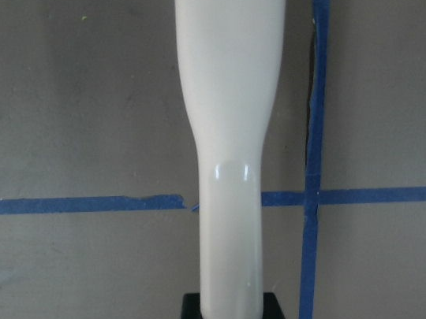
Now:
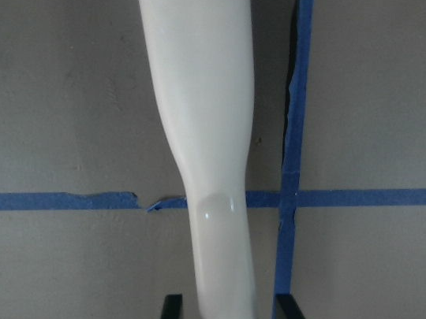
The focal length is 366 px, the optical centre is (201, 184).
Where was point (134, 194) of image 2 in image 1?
[180, 196]
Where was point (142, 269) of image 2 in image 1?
[187, 262]
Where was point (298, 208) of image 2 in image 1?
[320, 205]
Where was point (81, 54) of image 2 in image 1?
[139, 82]
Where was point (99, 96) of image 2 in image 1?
[153, 115]
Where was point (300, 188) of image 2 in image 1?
[321, 188]
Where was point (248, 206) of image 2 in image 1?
[277, 205]
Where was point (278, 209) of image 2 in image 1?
[302, 207]
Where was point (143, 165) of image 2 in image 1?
[188, 171]
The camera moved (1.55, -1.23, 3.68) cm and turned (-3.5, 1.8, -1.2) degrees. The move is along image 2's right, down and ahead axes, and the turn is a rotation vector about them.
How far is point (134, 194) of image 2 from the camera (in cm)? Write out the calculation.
In image 1: (180, 196)
Lens distortion: small
With the camera's turn undone = (180, 196) rotated by (3.5, -1.8, 1.2) degrees = (168, 173)
Shift in x = 168 − 134 = 34 px
Pixels from centre = 168 − 201 = -33 px
Depth = (focal length × move right − pixels from centre × move ahead) / shift = (366 × 1.55 − (-33) × 3.68) / 34 = (567.3 − (-121.44)) / 34 = 688.74 / 34 = 20.3 cm
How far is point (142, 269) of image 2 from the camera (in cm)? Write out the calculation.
In image 1: (187, 262)
Lens distortion: small
With the camera's turn undone = (187, 262) rotated by (3.5, -1.8, 1.2) degrees = (174, 239)
Shift in x = 174 − 142 = 32 px
Pixels from centre = 174 − 201 = -27 px
Depth = (focal length × move right − pixels from centre × move ahead) / shift = (366 × 1.55 − (-27) × 3.68) / 32 = (567.3 − (-99.36)) / 32 = 666.66 / 32 = 20.8 cm
